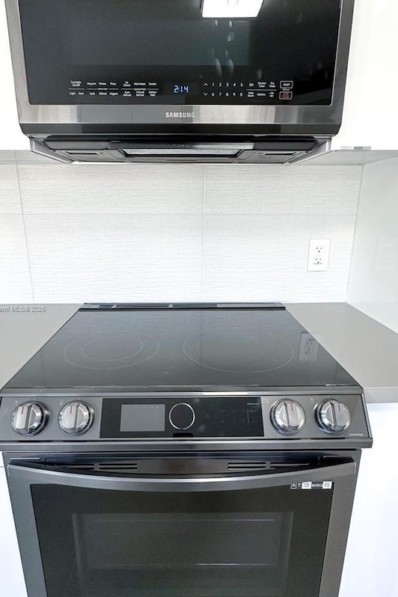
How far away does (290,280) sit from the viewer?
140 centimetres

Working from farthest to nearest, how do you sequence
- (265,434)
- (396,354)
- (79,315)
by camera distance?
(79,315)
(396,354)
(265,434)

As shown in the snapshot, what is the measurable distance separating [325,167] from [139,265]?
0.70m

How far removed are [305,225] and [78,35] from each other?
863 millimetres

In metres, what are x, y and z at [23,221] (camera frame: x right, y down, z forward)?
(-0.58, -0.25, 1.28)

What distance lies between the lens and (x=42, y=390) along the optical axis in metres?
0.82

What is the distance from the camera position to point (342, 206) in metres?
1.33

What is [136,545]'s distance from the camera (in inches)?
35.4

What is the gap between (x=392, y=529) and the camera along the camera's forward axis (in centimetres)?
96

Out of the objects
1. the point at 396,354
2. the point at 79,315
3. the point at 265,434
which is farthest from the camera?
the point at 79,315

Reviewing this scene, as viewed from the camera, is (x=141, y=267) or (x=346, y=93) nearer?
(x=346, y=93)

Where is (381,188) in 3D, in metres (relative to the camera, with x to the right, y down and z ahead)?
(0.55, -0.33, 1.20)

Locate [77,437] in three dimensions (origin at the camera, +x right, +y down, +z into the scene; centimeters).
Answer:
(-25, 29, 79)

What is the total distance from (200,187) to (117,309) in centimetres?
49

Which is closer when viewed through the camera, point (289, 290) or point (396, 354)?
point (396, 354)

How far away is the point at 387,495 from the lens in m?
0.93

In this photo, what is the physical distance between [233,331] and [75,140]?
66cm

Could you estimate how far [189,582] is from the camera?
3.03ft

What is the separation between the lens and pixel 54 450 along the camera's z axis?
0.79 m

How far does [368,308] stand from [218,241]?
0.54m

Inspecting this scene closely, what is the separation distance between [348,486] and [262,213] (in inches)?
33.5

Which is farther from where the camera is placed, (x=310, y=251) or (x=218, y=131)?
(x=310, y=251)

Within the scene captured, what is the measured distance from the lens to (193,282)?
54.4 inches
